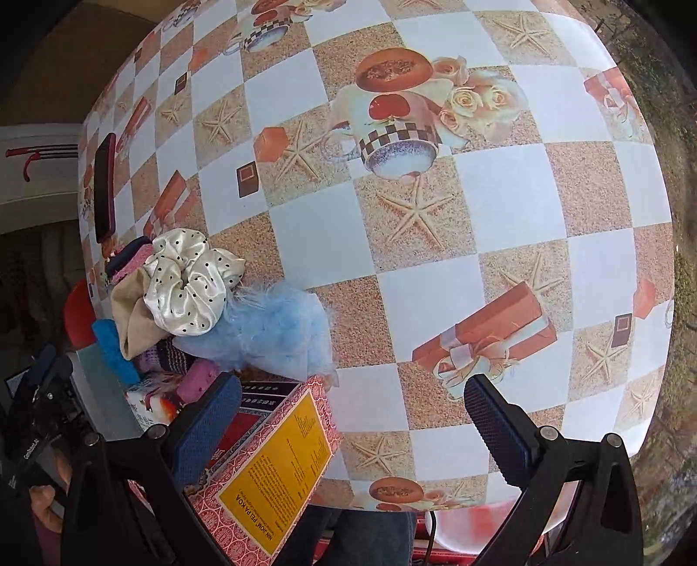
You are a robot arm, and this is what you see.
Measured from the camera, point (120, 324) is 0.144 meters away.
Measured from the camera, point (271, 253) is 0.193 meters away.
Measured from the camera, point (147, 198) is 0.224 meters away.
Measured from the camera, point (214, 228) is 0.203 meters away.
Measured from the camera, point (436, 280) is 0.165 meters away.
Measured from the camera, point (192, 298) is 0.157 meters away.
